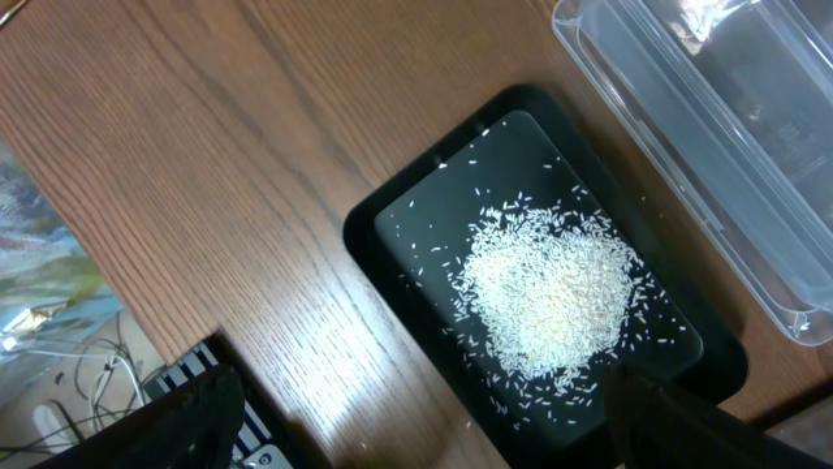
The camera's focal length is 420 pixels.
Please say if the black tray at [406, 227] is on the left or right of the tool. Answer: Hmm, left.
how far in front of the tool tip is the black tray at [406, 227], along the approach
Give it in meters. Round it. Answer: It's 0.25 m.
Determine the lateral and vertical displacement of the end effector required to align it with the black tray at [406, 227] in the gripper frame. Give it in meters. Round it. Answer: Move 0.01 m left and 0.08 m down.
